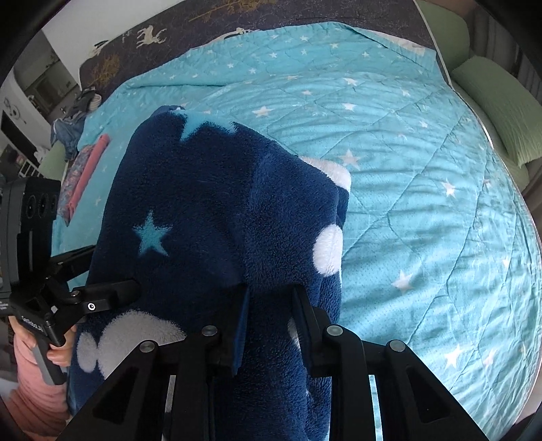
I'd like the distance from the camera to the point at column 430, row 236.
~6.5 in

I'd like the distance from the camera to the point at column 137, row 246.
~4.6 in

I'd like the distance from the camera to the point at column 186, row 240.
~4.6 in

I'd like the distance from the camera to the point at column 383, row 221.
~7.0 in

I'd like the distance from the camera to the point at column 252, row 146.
~5.1 in

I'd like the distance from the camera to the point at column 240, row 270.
~4.6 in

